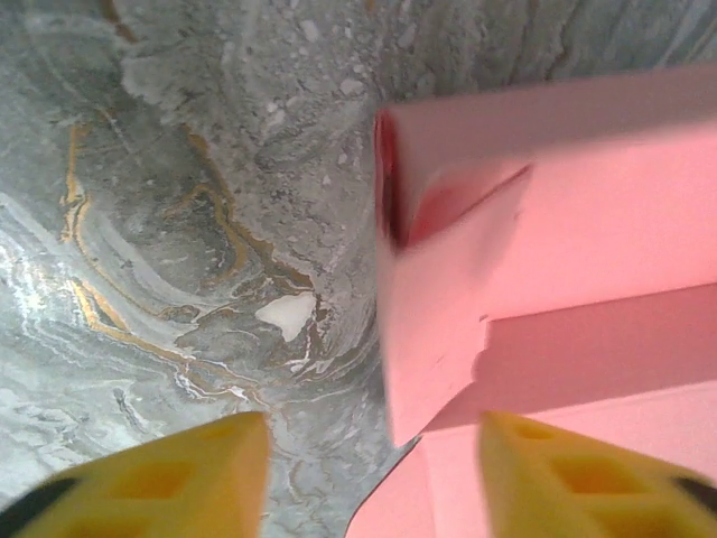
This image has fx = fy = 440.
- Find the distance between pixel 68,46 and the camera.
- 7.2 cm.
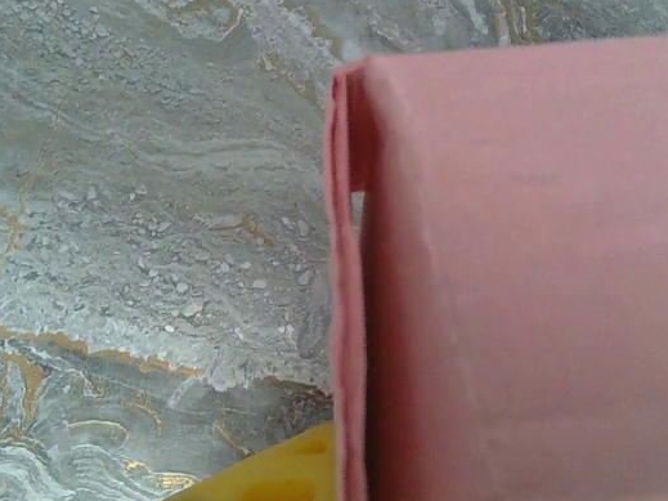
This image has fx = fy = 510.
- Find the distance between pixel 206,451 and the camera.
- 16.5 cm.
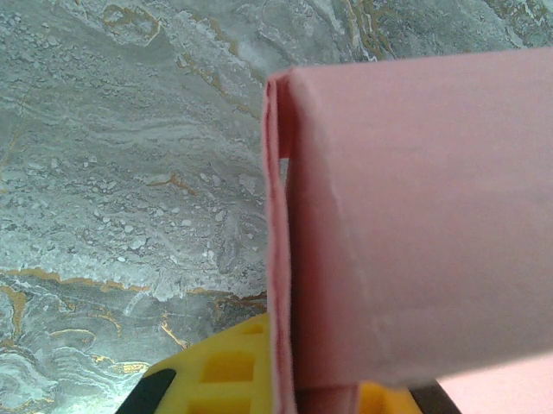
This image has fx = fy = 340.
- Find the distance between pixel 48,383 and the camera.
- 13.8 cm.
